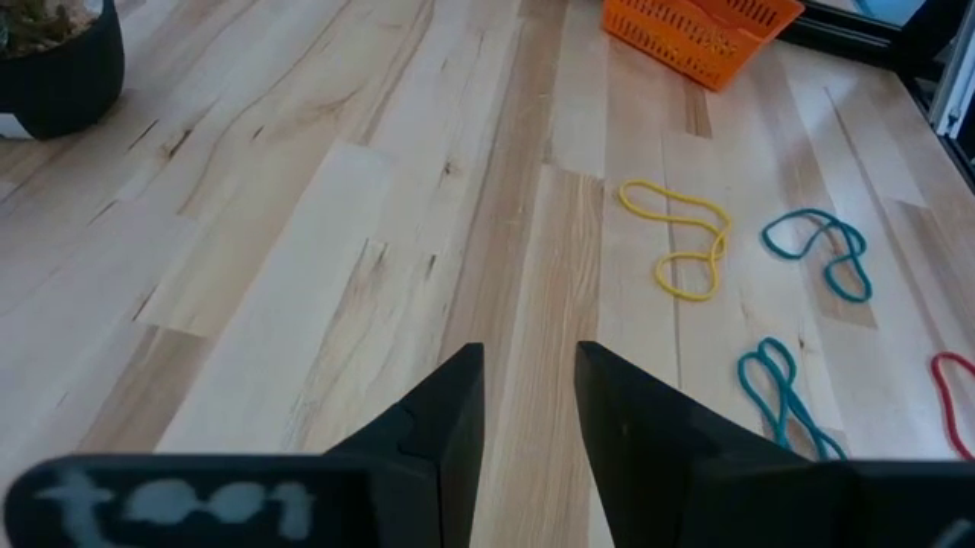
The sideways correction needed to align the end effector with the orange bin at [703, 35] is 16.4 centimeters to the right.
The hand-frame displacement from the fingertips to the small potted plant is 21.9 centimeters to the left, 7.7 centimeters up and 16.5 centimeters forward.
The depth at the orange bin is 40.5 centimeters.
In the end effector frame, the vertical misalignment between the approach axis and the orange bin is 10.7 centimeters up.
